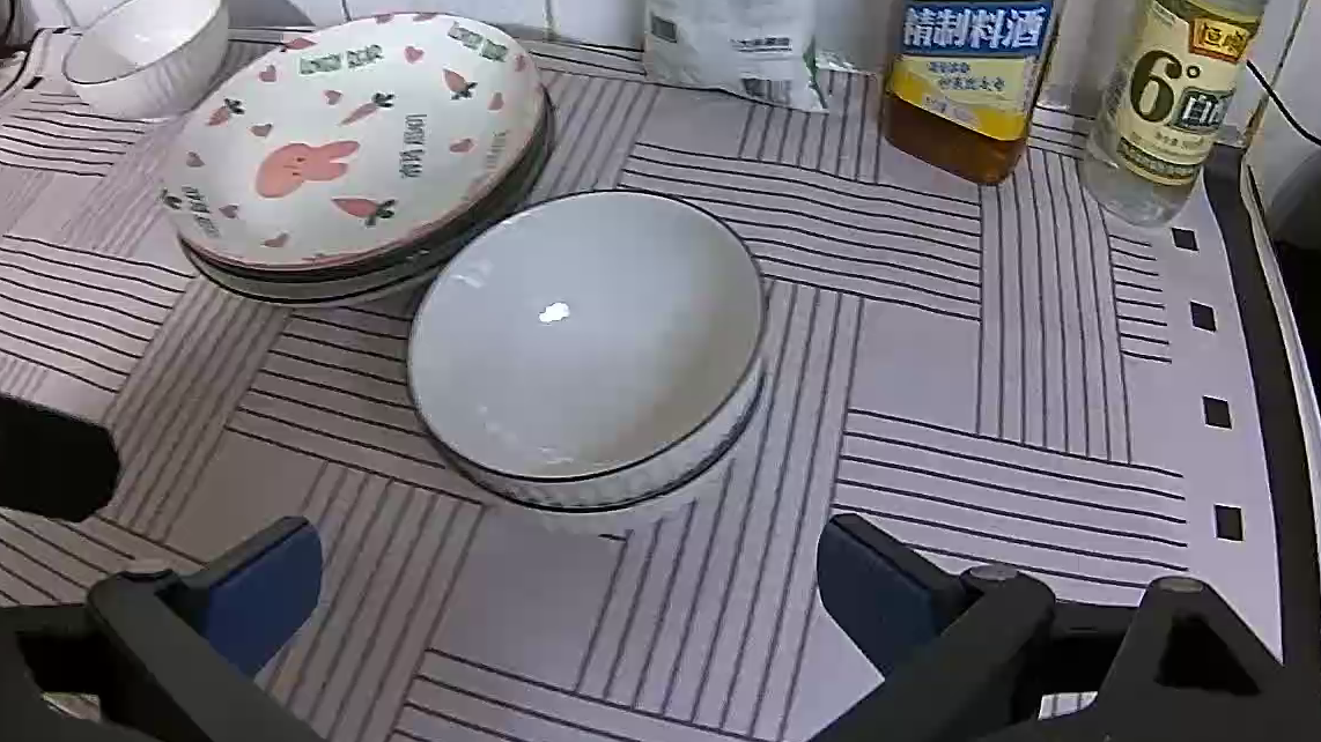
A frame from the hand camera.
How wide is the white bowl located at 582,356 where the fingers would close on it (centimetres)? Answer: 11.5 centimeters
Estimate the distance between the camera and the white bowl located at 582,356. In centimetres, please. Answer: 31.9 centimeters
